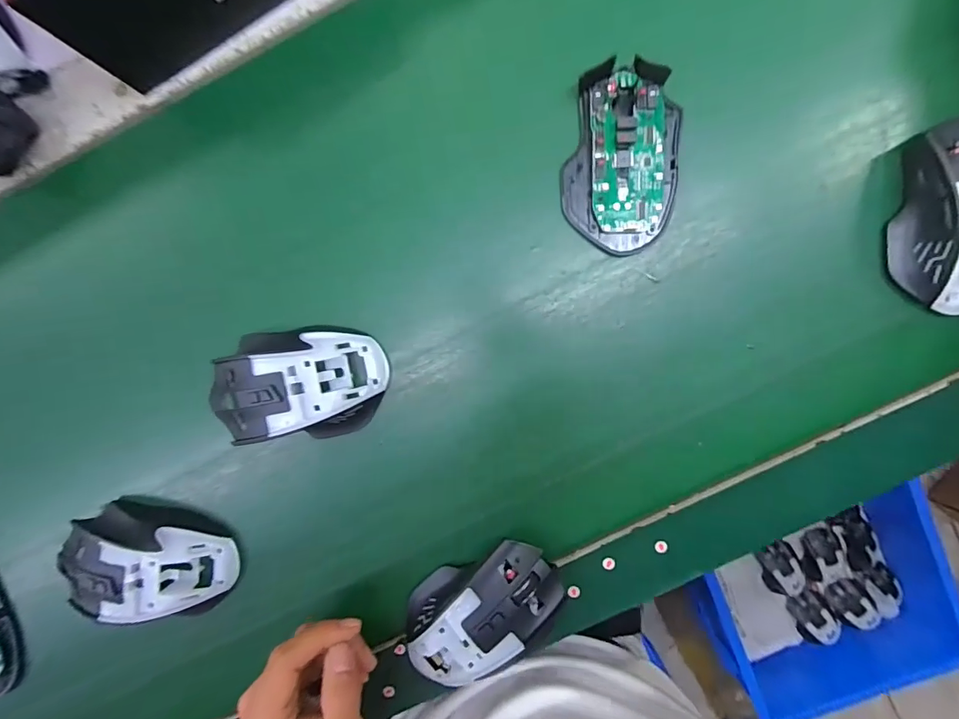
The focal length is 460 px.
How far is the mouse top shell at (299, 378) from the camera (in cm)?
30.6
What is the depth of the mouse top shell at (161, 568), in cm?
31.2
